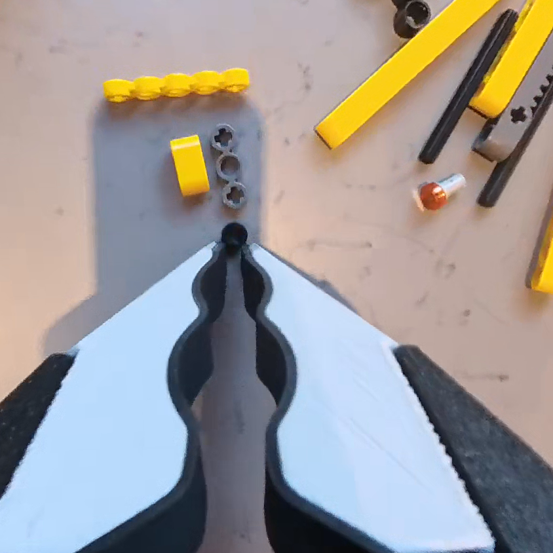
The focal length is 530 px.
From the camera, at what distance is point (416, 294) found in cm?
16.4

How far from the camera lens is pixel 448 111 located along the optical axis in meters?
0.157

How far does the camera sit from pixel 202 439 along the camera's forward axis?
0.158 m

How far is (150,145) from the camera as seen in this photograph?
0.150m

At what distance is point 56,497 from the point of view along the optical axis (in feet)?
0.217

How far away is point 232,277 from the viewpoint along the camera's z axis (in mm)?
155
